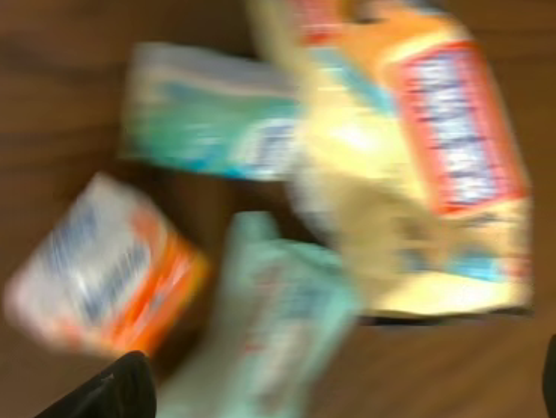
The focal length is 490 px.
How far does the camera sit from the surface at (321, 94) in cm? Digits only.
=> 22.3
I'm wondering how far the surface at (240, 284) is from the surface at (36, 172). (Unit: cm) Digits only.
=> 10.7
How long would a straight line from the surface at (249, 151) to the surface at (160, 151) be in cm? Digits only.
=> 3.9
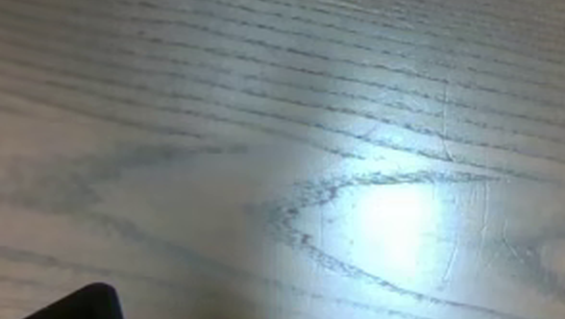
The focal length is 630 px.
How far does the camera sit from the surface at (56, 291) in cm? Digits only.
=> 32.7
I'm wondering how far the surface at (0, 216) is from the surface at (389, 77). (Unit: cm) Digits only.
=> 18.3
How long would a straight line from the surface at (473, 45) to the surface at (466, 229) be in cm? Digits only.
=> 8.9
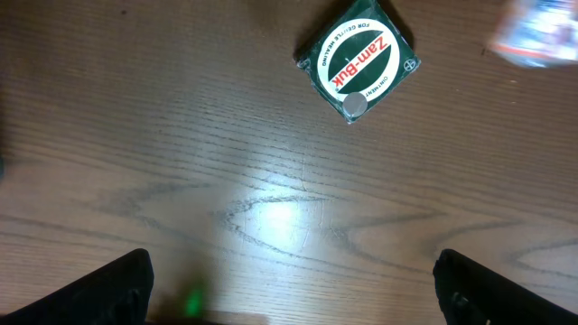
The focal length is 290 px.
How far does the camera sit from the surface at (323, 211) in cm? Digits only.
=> 27.8
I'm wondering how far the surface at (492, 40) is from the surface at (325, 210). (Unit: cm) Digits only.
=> 19.1
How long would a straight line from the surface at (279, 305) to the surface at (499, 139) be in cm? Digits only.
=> 27.7
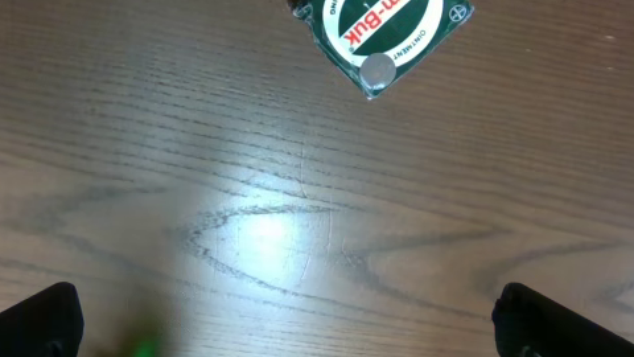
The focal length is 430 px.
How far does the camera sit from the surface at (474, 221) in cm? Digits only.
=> 28.9
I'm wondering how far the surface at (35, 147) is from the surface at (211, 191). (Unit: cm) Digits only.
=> 10.5
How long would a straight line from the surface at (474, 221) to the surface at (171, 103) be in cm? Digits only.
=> 20.4
